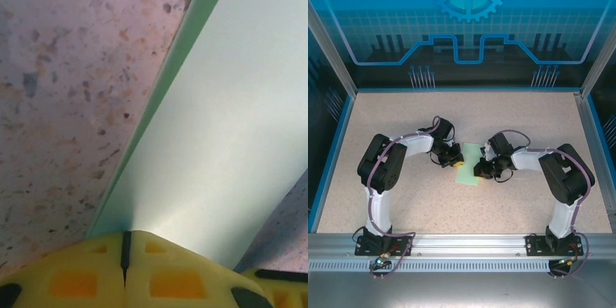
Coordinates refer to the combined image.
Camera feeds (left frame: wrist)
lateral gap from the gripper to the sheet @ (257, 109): right by 1.5 inches
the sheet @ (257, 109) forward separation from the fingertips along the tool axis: 0.9 inches
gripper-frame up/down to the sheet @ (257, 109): up by 1.3 inches
